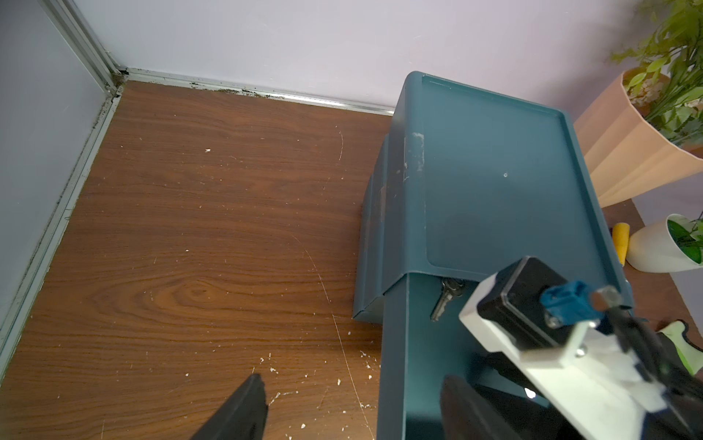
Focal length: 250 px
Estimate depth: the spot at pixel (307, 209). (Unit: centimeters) ~42.6 cm.
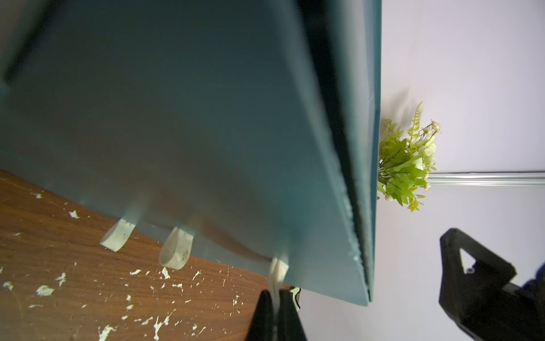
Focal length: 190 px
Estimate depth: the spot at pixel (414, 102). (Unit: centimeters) ~46.9 cm.
